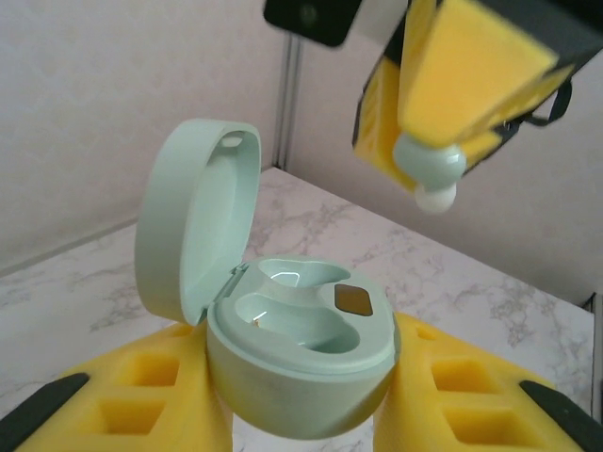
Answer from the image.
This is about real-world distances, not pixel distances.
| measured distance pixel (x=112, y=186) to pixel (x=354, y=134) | 58.3 cm |
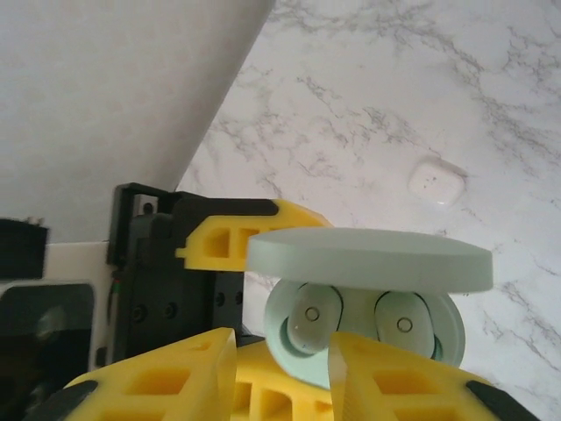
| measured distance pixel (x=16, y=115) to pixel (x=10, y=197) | 13.6 cm |
